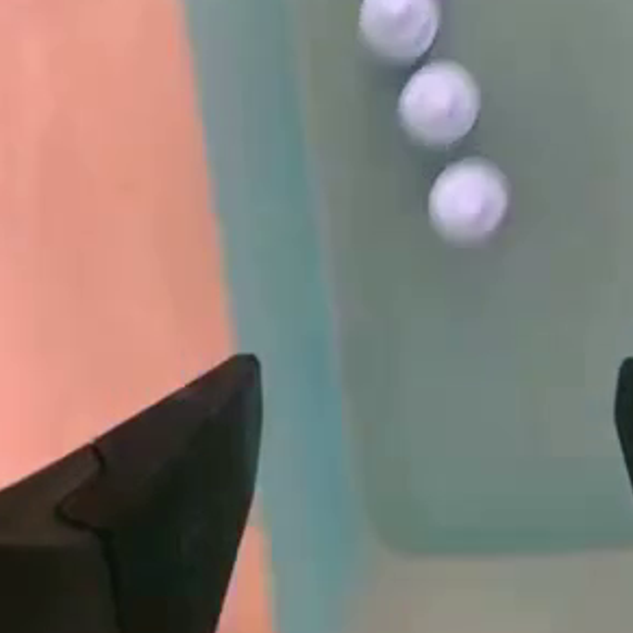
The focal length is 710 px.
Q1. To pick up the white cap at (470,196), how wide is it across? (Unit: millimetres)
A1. approximately 18 mm

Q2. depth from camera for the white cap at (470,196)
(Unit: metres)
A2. approximately 0.157 m

